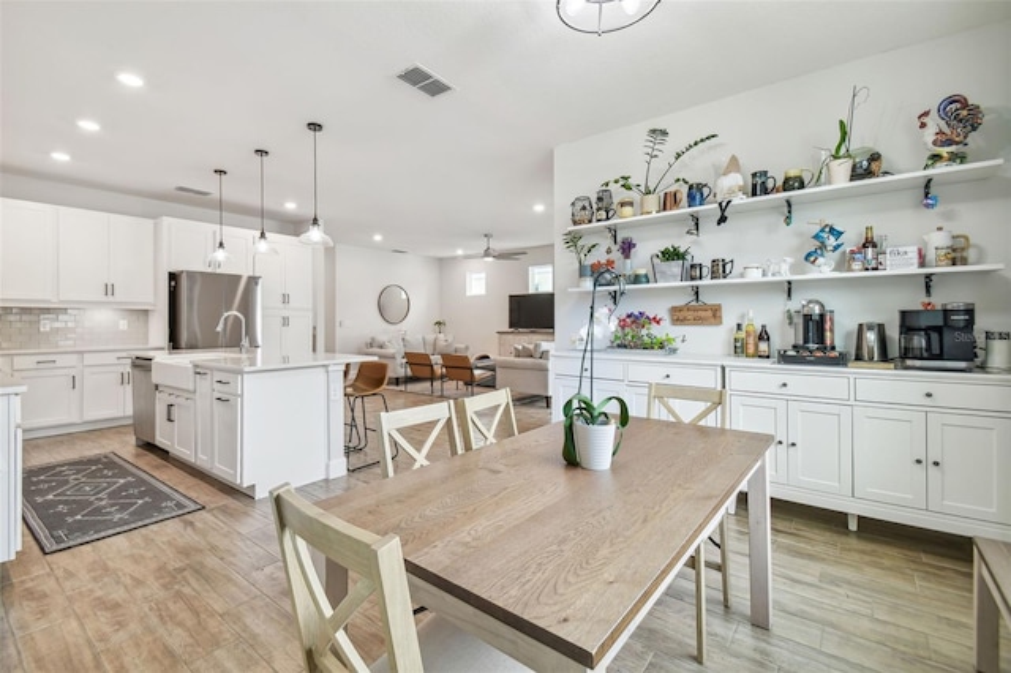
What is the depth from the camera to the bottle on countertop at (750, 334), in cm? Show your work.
Edge pixels: (750, 310), (750, 357)
Physical span parallel to the image plane ≈ 32.3 cm
Span in the image = 357 - 310 = 47 px
Focal length ≈ 460 px
Distance from the camera = focal length · physical span / span in the image = 460 · 32.3 / 47 = 316.1 cm
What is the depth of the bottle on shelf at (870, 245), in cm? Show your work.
Edge pixels: (868, 225), (871, 270)
Physical span parallel to the image plane ≈ 26.3 cm
Span in the image = √((871 - 868)² + (270 - 225)²) = 45 px
Distance from the camera = focal length · physical span / span in the image = 460 · 26.3 / 45 = 268.8 cm
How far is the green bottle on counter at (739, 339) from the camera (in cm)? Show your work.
Edge pixels: (739, 322), (739, 356)
Physical span parallel to the image plane ≈ 24.6 cm
Span in the image = 356 - 322 = 34 px
Distance from the camera = focal length · physical span / span in the image = 460 · 24.6 / 34 = 332.8 cm
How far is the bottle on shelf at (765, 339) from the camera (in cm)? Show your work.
Edge pixels: (764, 323), (764, 358)
Physical span parallel to the image plane ≈ 23.8 cm
Span in the image = 358 - 323 = 35 px
Distance from the camera = focal length · physical span / span in the image = 460 · 23.8 / 35 = 312.8 cm
